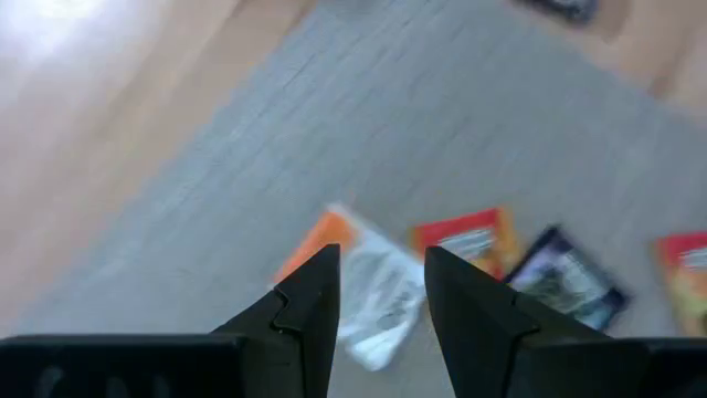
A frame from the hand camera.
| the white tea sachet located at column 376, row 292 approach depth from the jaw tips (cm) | 8.9 |
